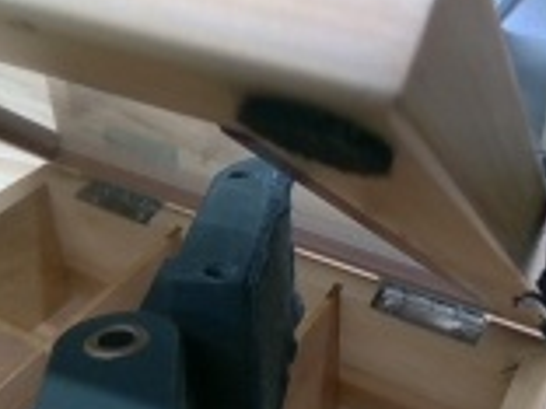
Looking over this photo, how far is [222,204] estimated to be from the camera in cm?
8.7

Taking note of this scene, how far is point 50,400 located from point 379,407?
247 mm

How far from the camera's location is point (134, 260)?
0.296m

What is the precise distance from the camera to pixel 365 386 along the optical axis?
29.1 centimetres

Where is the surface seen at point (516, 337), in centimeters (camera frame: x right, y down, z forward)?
(8.1, 4.4, 24.5)

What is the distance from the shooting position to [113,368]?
66 millimetres

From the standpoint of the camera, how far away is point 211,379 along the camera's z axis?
3.00 inches

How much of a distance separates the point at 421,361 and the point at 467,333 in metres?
0.022

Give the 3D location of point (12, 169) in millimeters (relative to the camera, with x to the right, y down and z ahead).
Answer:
(-155, -22, 481)

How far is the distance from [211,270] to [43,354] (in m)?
0.193

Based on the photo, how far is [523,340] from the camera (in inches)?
9.60

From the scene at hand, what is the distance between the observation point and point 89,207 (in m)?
0.319

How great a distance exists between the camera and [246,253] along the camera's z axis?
0.256ft

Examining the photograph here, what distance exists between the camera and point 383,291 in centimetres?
26.9

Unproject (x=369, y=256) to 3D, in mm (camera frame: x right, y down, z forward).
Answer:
(35, 19, 272)

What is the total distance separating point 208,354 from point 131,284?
0.725 feet
